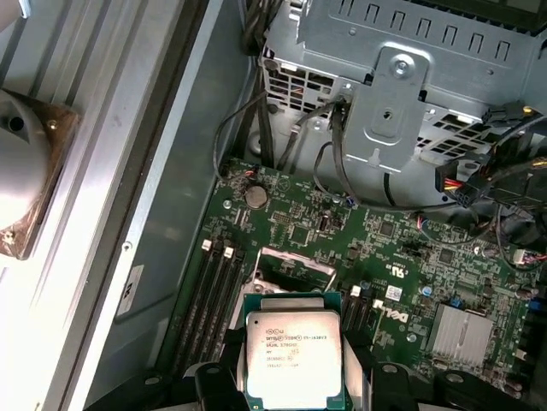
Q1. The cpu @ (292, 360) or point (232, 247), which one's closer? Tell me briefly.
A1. Between point (232, 247) and the cpu @ (292, 360), the lens is nearest to the cpu @ (292, 360).

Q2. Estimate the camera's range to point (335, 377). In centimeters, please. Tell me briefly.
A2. The distance from the camera to point (335, 377) is 14.6 cm.

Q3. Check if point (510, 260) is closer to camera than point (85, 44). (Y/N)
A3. Y

